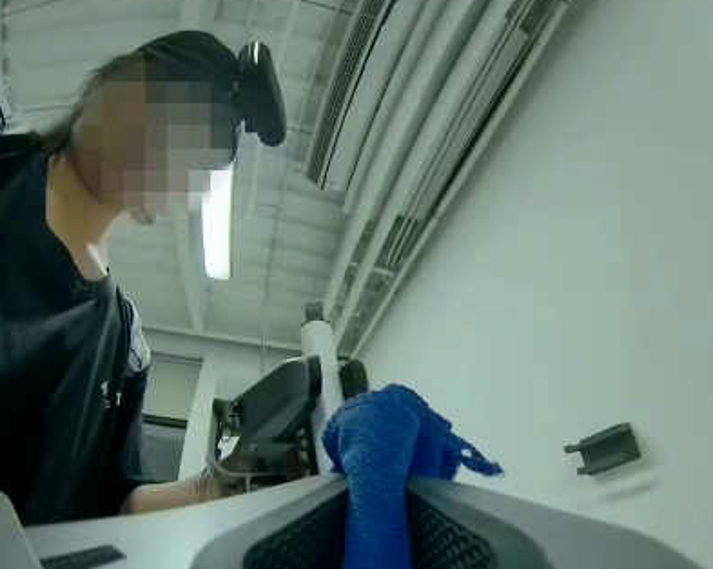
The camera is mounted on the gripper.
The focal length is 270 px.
Q1. Depth comparison between the point at (556,345) and the point at (427,167): which is farther?
A1. point at (427,167)

Q2. depth from camera for the point at (439,160)
Report lengths in feet. Just the number.
A2. 5.1

Q3. How much larger is the depth of the point at (291,328) than that of the point at (427,370)? Report lengths in feet. Just the number.
A3. 4.7

Q4. What's the length of the vector from the point at (556,345) to the point at (214,241)? Report lengths in feet. Just the number.
A4. 6.6

Q5. What is the distance between the camera and the point at (214,241)? Report lengths in feet. Just the number.
A5. 6.0

Q6. quick q: the point at (273,553) under 0.3 ft from the cam? Answer yes or no.
A6. yes

